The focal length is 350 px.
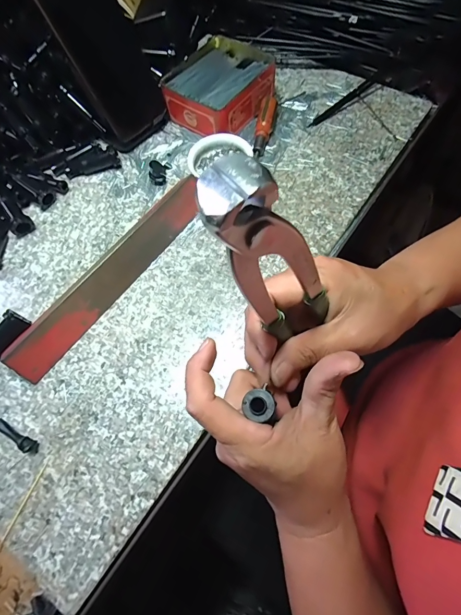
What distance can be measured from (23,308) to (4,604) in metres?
0.246

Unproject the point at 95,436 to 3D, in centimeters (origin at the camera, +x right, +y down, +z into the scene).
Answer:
(-11.5, 10.9, 29.9)

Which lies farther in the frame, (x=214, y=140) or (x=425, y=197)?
(x=425, y=197)

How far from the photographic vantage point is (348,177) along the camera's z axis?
15.81 inches

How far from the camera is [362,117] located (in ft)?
1.453

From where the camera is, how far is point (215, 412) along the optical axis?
189 mm

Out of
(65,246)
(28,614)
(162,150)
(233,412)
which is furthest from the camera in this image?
(162,150)

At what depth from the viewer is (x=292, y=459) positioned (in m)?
0.192

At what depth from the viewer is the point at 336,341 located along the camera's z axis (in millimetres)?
211

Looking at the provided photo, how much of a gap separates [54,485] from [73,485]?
16 mm

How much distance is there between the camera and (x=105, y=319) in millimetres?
346

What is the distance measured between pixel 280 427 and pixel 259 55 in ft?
1.529

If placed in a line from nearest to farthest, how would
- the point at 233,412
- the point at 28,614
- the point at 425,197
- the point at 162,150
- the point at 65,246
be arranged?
the point at 233,412
the point at 28,614
the point at 65,246
the point at 162,150
the point at 425,197

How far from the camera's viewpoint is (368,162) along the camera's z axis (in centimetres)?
41.1

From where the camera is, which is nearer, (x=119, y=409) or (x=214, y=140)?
(x=119, y=409)

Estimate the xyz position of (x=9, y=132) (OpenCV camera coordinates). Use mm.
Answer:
(-268, -212, 422)

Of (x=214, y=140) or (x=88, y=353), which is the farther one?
(x=214, y=140)

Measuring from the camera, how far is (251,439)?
18.8 centimetres

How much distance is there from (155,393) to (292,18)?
1.732 ft

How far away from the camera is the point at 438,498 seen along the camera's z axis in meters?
0.203

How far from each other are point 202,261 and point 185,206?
70 millimetres

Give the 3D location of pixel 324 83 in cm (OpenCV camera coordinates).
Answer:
(13.1, -31.1, 47.8)

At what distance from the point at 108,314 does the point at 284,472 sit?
23.3 centimetres
